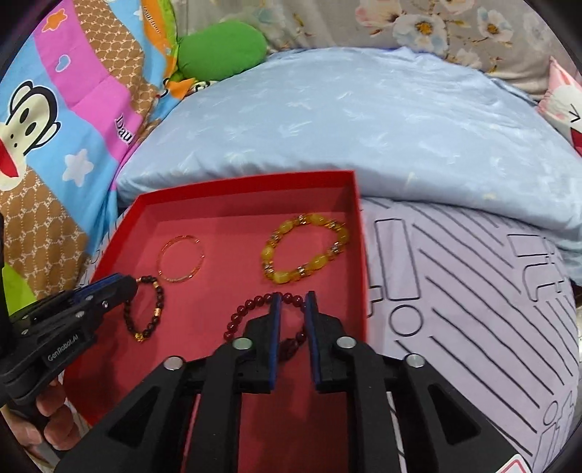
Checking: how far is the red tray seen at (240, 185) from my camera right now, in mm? 195
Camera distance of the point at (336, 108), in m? 0.279
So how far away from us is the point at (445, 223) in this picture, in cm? 17.6
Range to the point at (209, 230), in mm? 223
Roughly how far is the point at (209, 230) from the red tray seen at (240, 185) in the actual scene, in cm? 6.1
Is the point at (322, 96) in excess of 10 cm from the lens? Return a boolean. True
